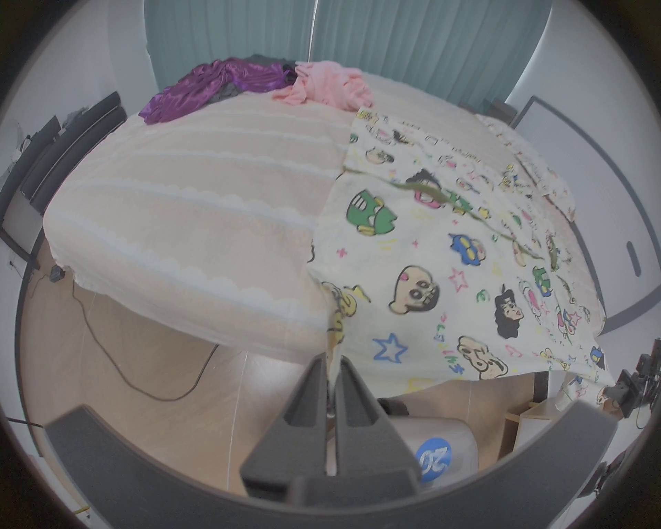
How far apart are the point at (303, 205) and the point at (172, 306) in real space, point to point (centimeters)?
roughly 15.7 centimeters

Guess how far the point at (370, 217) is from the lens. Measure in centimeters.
roughly 16.1 centimeters

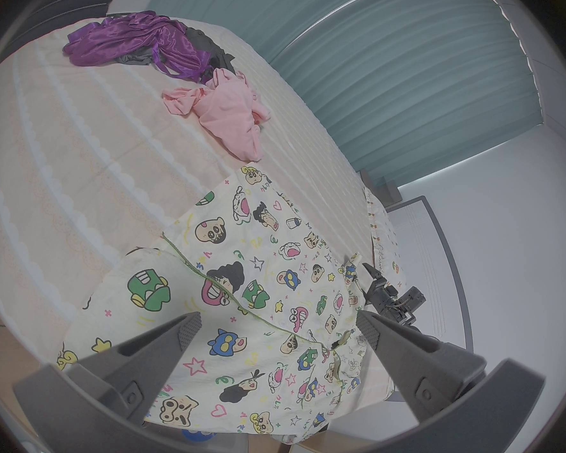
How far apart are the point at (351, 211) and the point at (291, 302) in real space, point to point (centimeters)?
roughly 59.9 centimeters

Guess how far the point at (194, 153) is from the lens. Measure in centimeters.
roughly 24.8 centimeters

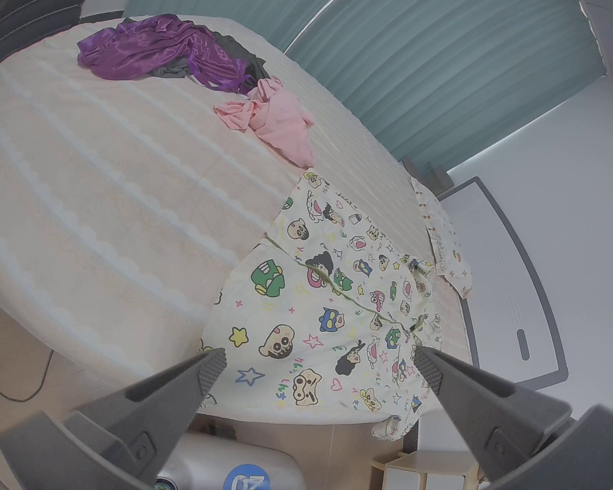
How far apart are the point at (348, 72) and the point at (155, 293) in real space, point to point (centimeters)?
roughly 168.7 centimeters

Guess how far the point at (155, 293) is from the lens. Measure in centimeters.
roughly 17.0 centimeters

